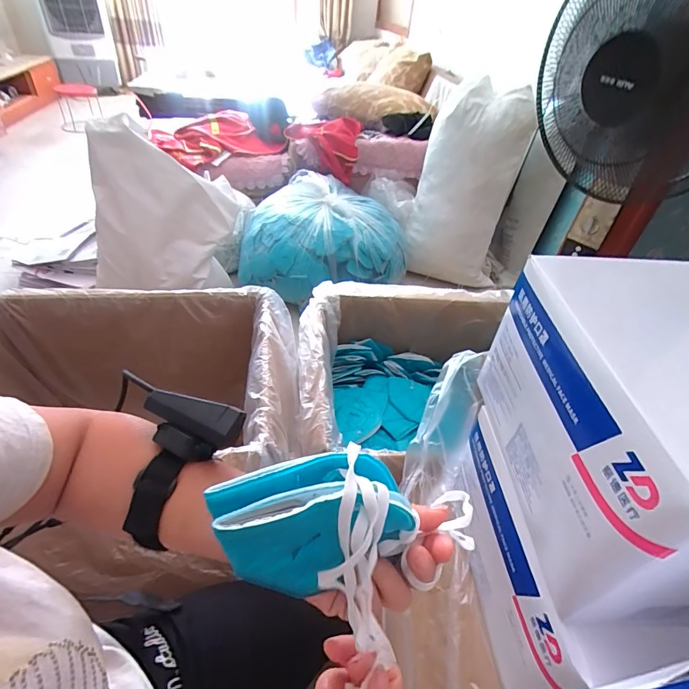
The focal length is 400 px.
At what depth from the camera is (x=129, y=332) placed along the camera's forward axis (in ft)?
2.805

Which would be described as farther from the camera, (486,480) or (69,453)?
(486,480)

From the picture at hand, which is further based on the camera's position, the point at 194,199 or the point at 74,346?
the point at 194,199

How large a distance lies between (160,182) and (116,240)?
0.750 ft

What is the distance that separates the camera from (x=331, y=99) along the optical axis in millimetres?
2451

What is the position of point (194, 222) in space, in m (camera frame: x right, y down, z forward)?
(-0.492, -0.400, 1.304)

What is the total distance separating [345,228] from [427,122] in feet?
2.969

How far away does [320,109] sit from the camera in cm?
255.6

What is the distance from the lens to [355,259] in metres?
1.620

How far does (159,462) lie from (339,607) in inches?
6.32

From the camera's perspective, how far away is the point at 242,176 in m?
1.864

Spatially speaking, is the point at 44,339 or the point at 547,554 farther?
the point at 44,339

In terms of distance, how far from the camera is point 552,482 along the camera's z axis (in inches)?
12.85

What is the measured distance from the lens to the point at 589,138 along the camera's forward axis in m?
0.810

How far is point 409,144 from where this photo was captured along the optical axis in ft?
6.574

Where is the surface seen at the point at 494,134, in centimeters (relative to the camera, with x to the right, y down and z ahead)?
(62.7, -87.9, 166.2)

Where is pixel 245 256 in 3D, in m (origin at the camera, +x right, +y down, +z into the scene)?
(-0.426, -0.379, 1.714)

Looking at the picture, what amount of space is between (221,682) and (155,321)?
0.661 meters

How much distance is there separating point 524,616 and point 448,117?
182.0 cm

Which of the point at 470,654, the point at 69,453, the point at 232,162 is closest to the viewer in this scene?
the point at 69,453

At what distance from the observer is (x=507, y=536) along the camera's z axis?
15.69 inches

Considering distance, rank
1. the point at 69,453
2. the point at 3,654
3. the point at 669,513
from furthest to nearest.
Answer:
the point at 69,453
the point at 669,513
the point at 3,654

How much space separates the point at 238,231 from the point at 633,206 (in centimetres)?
142.0
